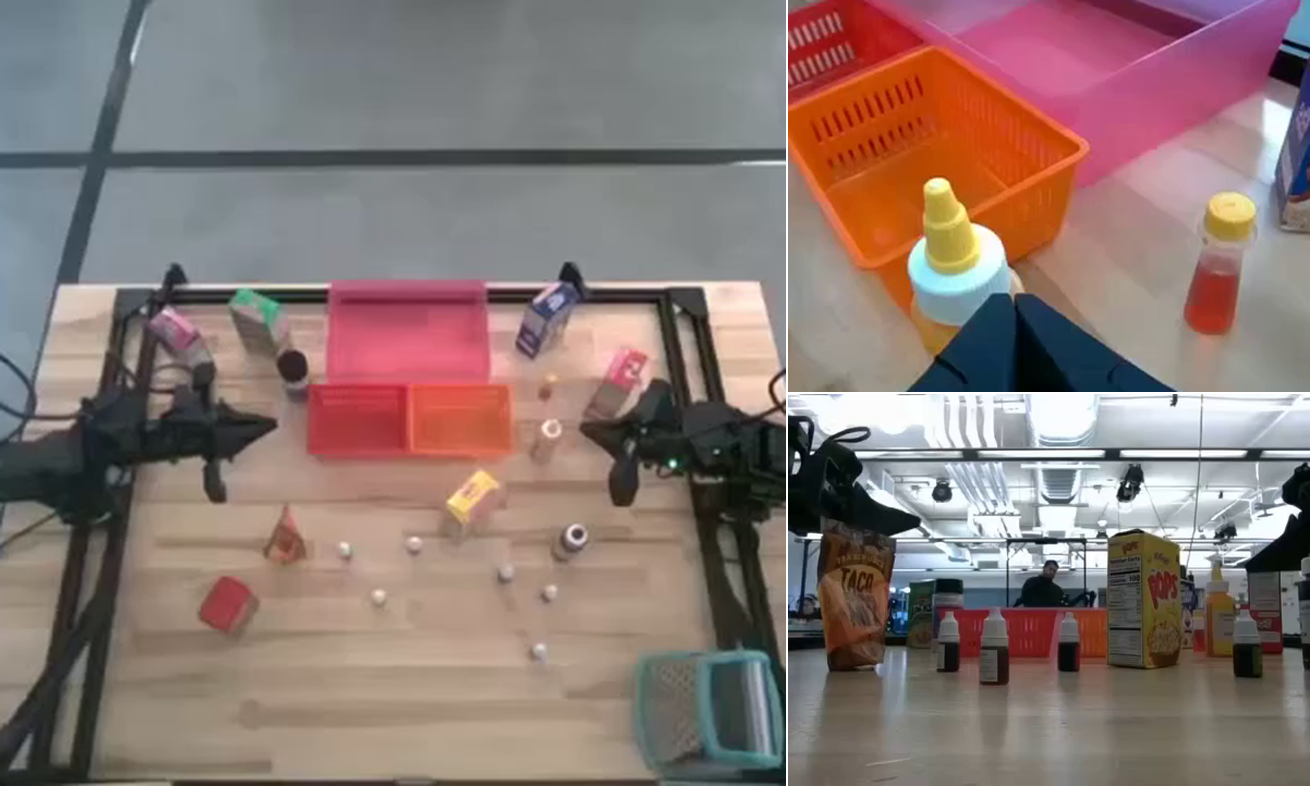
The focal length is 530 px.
the orange basket at (926, 148) lateral displacement (meters): left by 0.041
the yellow-capped bottle at (948, 267) L/R: left
the orange basket at (926, 148) z-depth (meters): 0.344
